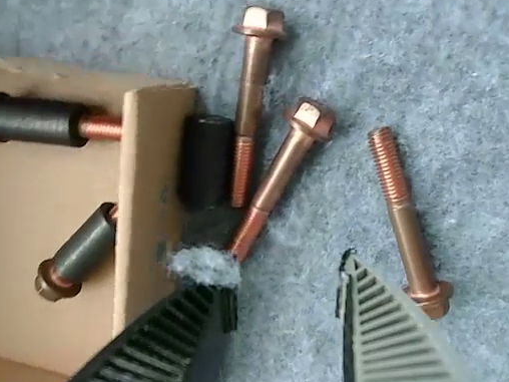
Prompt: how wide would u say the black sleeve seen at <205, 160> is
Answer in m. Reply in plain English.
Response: The span of the black sleeve seen at <205, 160> from edge to edge is 0.021 m.

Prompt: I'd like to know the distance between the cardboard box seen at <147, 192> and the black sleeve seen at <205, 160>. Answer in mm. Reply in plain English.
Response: The 3D distance between the cardboard box seen at <147, 192> and the black sleeve seen at <205, 160> comes to 29 mm.

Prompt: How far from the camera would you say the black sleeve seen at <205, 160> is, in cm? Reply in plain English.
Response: From where the picture was taken, the black sleeve seen at <205, 160> is about 17.1 cm away.

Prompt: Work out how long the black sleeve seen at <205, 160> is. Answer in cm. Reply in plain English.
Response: From one end to the other, the black sleeve seen at <205, 160> is roughly 3.7 cm.

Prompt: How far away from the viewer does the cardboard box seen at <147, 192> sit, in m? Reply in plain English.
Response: The cardboard box seen at <147, 192> lies at roughly 0.152 m from the camera.

